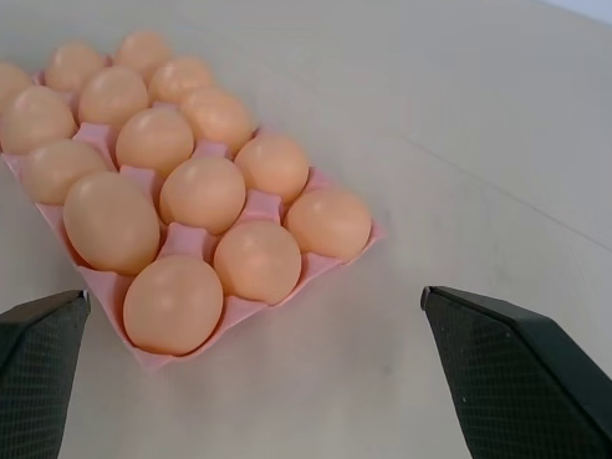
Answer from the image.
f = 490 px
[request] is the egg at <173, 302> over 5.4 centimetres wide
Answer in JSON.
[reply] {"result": false}
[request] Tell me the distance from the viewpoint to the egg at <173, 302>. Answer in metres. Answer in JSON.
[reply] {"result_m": 0.196}
